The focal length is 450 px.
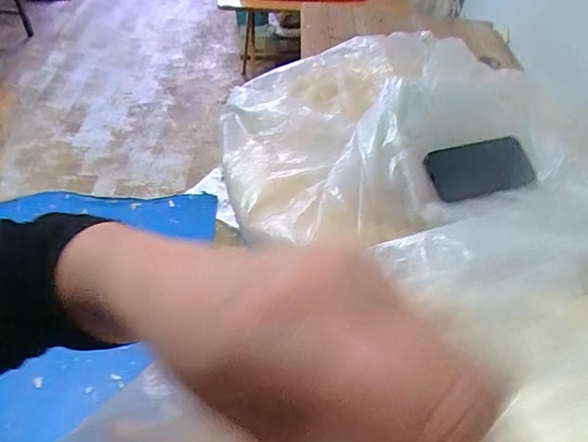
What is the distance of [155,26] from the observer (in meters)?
2.64

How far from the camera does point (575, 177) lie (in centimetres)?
60.4

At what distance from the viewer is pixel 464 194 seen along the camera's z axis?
599mm

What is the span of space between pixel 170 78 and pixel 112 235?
2.39 meters

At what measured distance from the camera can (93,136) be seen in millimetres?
2109

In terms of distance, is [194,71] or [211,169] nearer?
[211,169]

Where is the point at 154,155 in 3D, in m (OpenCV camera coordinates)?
(-0.626, -0.291, 2.024)

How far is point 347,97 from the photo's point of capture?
0.83m

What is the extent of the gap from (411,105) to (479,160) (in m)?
0.12

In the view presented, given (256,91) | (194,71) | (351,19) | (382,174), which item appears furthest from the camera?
(194,71)

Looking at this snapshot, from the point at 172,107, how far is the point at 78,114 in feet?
1.63

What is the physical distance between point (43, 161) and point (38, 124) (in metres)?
0.29

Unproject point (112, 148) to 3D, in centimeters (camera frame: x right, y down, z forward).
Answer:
(-83.3, -33.5, 208.2)

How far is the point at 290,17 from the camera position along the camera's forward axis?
271.8 centimetres

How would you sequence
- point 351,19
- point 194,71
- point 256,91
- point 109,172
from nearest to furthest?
point 256,91, point 351,19, point 109,172, point 194,71

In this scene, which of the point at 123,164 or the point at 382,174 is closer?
the point at 382,174

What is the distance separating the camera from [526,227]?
17.02 inches

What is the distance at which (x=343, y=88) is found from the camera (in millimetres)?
843

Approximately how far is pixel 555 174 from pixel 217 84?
199.3 centimetres

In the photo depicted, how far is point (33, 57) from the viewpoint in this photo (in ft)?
7.38

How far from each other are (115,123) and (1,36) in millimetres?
717

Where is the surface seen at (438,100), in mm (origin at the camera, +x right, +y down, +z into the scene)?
(209, -173, 654)

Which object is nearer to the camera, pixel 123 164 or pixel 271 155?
pixel 271 155
